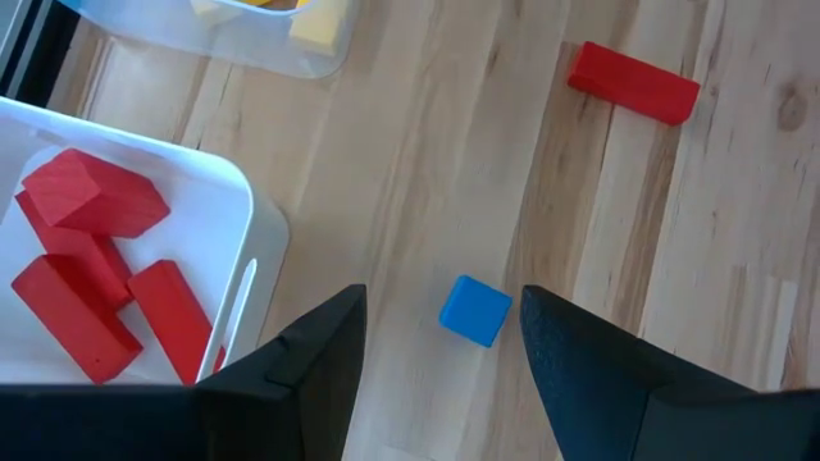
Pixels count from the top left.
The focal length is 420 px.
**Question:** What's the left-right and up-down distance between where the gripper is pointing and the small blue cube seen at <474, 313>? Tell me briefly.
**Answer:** 23 mm right and 63 mm down in the gripper's frame.

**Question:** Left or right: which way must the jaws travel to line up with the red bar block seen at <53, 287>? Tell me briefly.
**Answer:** I'm going with left.

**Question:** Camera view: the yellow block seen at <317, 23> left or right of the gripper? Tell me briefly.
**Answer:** That's left.

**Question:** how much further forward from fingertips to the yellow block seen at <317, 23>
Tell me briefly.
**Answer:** 193 mm forward.

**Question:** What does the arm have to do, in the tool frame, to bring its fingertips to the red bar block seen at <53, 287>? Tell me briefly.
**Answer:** Go 210 mm left, 50 mm down and 107 mm forward.

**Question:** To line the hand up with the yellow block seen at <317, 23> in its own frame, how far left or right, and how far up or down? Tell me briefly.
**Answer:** It's 71 mm left and 92 mm up.

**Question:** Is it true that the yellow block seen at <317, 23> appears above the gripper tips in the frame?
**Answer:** Yes.

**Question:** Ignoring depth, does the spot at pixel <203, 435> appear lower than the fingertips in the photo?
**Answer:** Yes.

